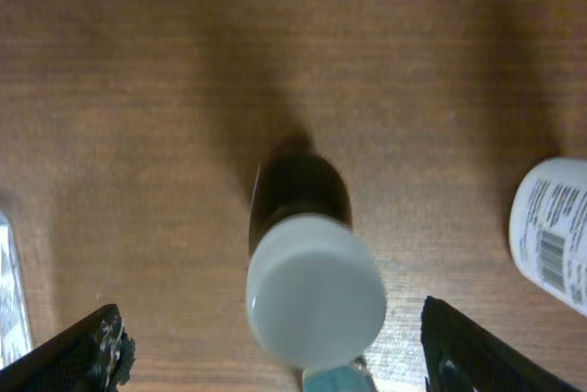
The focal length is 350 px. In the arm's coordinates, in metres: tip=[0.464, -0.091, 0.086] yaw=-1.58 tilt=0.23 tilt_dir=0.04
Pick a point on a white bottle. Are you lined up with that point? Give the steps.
White bottle: pixel (559, 218)
Spot straight below the gripper: (260, 226)
Offset right in the picture ≈ 0.126 m
Offset up in the picture ≈ 0.015 m
Picture right, in the arm's axes = (cos(yaw), sin(yaw)) = (cos(-1.58), sin(-1.58)) = (-0.009, -1.000)
Picture up, in the arm's axes = (-sin(yaw), cos(yaw)) = (1.000, -0.009)
Move = offset right × picture right + offset up × picture up = 0.126 × (-0.009, -1.000) + 0.015 × (1.000, -0.009) = (0.014, -0.126) m
Target = tip + move = (0.464, -0.091) + (0.014, -0.126) = (0.478, -0.217) m
Distance to move = √(0.014² + (-0.126)²) = 0.127 m
Lined up (within 0.02 m)? 0.127 ≥ 0.02, so no
